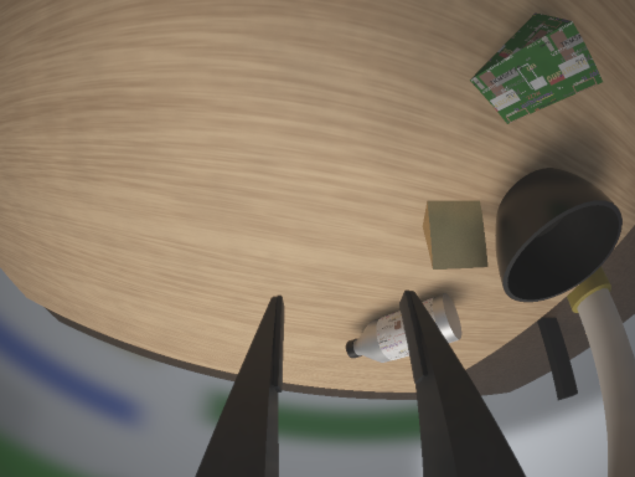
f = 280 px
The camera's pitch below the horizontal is 44°.
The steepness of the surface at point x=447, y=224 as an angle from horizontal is 59°.
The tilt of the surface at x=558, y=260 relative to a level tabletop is 76°.
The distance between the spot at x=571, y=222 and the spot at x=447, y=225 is 164 millimeters.
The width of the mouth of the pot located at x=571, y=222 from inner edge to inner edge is 128 millimeters.
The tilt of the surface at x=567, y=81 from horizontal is 28°.
